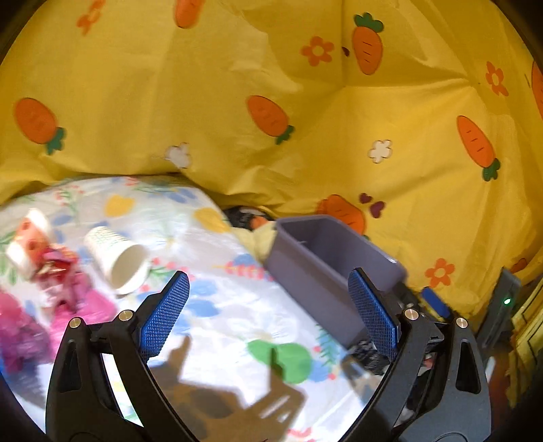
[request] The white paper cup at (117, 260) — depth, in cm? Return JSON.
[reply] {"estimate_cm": 17.7}
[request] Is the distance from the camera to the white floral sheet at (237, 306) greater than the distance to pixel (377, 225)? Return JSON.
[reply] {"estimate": false}
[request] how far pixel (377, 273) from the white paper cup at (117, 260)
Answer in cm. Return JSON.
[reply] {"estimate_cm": 47.2}
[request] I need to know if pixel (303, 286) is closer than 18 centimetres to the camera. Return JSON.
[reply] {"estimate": false}
